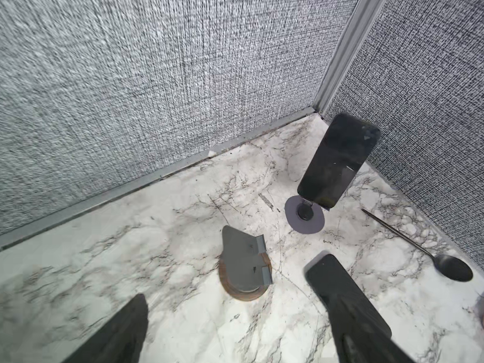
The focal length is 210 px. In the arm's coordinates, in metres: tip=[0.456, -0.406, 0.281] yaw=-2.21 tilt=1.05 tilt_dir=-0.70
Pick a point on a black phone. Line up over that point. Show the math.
Black phone: at (350, 139)
Where the gripper would land: (215, 324)
Offset right in the image ≈ 0.188 m
Offset up in the image ≈ 0.221 m
Image right, in the arm's axes = (cos(yaw), sin(yaw)) = (cos(-2.21), sin(-2.21)) = (-0.597, -0.803)
Image up, in the arm's axes = (-sin(yaw), cos(yaw)) = (0.803, -0.597)
Move = offset right × image right + offset up × image up = 0.188 × (-0.597, -0.803) + 0.221 × (0.803, -0.597) = (0.065, -0.283) m
New position = tip + move = (0.456, -0.406) + (0.065, -0.283) = (0.521, -0.689) m
Length of the move = √(0.065² + (-0.283)²) = 0.290 m
Lined up already (within 0.02 m)? 0.290 ≥ 0.02, so no
